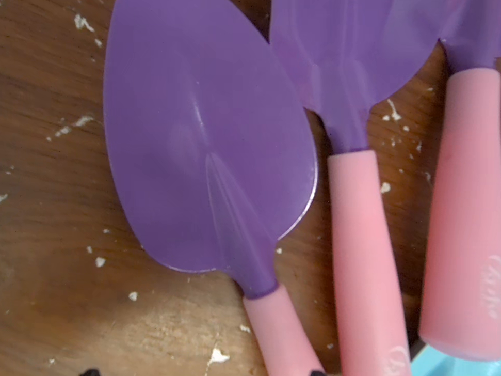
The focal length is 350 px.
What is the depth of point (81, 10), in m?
0.12
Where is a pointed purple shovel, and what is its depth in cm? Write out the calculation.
Location: (203, 143)
Edge pixels: (132, 229), (315, 183)
Size in pixels = √((315 - 132)² + (229 - 183)²) = 189 px
Real size ≈ 7.0 cm
Distance from the camera = focal length · real size / size in pixels = 350 · 7.0 / 189 = 13.0 cm
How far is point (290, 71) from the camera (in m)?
0.12
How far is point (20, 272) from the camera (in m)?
0.12
